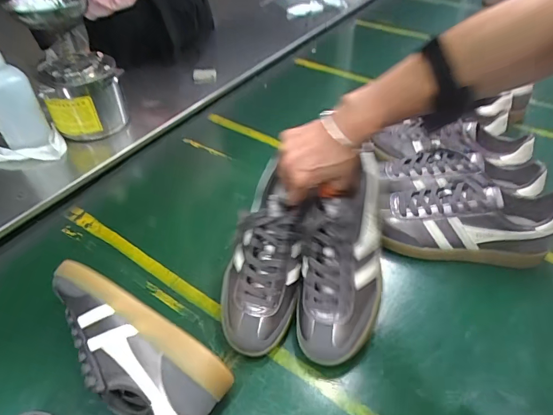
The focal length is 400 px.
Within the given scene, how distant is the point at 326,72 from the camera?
3.500 feet

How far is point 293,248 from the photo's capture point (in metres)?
0.465

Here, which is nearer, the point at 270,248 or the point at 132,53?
the point at 270,248

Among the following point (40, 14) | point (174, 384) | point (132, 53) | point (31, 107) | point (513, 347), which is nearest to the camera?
point (174, 384)

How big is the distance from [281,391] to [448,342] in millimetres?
210

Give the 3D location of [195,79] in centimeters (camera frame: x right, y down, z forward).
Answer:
(-19.0, -29.9, 93.1)

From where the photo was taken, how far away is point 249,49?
1.234m

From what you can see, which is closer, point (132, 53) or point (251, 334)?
point (251, 334)

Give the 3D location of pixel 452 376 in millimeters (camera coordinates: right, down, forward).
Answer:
(198, 189, 446)

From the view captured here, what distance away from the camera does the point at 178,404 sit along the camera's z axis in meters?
0.379

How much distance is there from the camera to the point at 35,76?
0.695 metres

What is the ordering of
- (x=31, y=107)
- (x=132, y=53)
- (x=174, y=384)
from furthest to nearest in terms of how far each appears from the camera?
(x=132, y=53) > (x=31, y=107) > (x=174, y=384)

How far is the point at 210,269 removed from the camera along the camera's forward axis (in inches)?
53.86

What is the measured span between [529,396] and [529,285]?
166 millimetres

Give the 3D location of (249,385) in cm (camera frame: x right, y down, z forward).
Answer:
(-3.0, 20.0, 44.4)

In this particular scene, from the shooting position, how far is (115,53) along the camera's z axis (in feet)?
3.248

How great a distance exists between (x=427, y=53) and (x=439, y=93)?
0.037 meters

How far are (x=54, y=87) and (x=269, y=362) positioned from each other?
1.954ft

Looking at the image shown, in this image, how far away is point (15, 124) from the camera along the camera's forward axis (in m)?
0.696

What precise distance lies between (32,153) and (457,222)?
70.4cm

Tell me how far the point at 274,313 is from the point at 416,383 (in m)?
0.175

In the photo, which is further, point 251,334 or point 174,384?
point 251,334

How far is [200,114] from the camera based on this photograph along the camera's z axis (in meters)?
0.829
